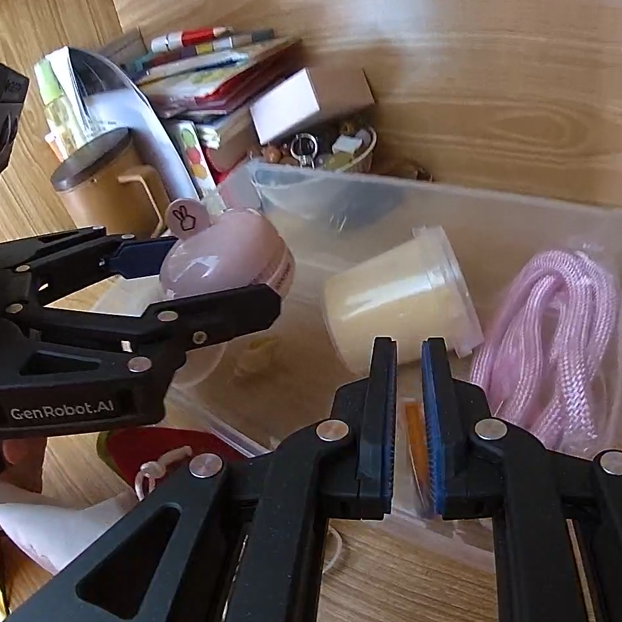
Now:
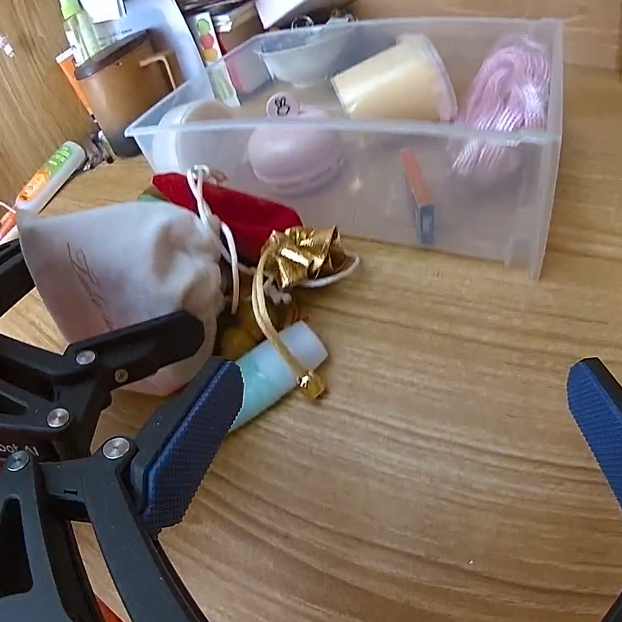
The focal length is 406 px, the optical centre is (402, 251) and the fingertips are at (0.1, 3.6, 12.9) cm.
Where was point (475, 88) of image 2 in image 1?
[509, 299]
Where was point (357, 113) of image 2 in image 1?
[350, 336]
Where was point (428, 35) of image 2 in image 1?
[449, 227]
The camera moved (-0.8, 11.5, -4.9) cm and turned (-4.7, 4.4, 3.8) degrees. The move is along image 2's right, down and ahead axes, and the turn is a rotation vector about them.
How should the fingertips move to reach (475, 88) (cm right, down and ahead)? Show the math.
In image 1: (509, 299)
Lens distortion: too large to triangulate
Estimated depth: about 26.1 cm
Right of the camera: about 5.1 cm
Down from the camera: about -11.3 cm
Offset = (right, down, depth) - fingertips = (5.1, -11.3, 26.1) - (0.1, 3.6, 12.9) = (5.0, -14.9, 13.2) cm
Between the fingers? no
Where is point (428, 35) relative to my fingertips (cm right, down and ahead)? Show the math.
In image 1: (449, 227)
Lens distortion: too large to triangulate
Estimated depth: about 26.1 cm
Right of the camera: about 1.9 cm
Down from the camera: about -15.6 cm
Offset = (right, down, depth) - fingertips = (1.9, -15.6, 26.1) - (0.1, 3.6, 12.9) = (1.8, -19.2, 13.2) cm
Between the fingers? no
